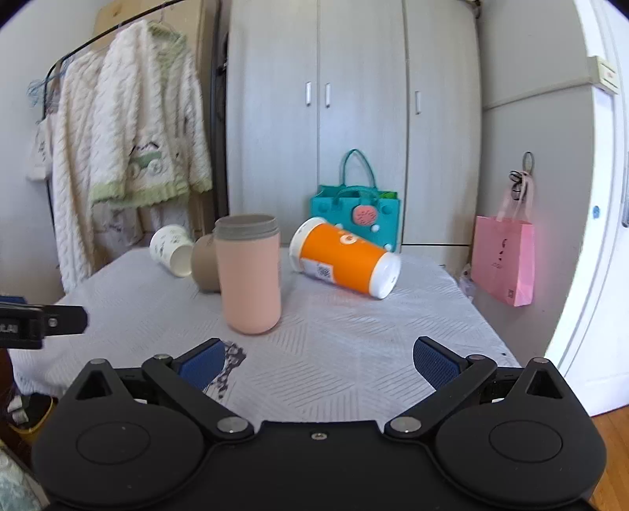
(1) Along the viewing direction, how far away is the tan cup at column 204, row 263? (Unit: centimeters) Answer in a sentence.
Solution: The tan cup at column 204, row 263 is at a depth of 34.5 centimetres.
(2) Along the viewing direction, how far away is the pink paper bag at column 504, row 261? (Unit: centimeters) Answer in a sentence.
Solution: The pink paper bag at column 504, row 261 is at a depth of 82.5 centimetres.
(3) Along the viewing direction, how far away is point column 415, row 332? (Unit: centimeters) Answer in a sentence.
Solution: Point column 415, row 332 is at a depth of 30.6 centimetres.
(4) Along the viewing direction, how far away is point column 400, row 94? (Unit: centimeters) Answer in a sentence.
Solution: Point column 400, row 94 is at a depth of 95.4 centimetres.
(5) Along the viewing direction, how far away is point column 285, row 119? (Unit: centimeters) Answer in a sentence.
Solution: Point column 285, row 119 is at a depth of 98.4 centimetres.
